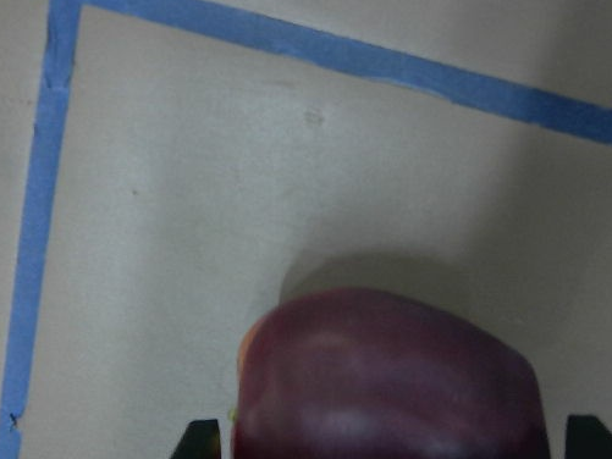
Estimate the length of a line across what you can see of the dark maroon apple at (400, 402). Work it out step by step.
Real size ≈ 8.6 cm
Endpoints: (238, 402), (540, 402)
Size in the image = 540 − 238 = 302 px
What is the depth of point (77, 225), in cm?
18.1
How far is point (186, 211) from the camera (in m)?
0.177
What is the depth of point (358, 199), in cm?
17.3
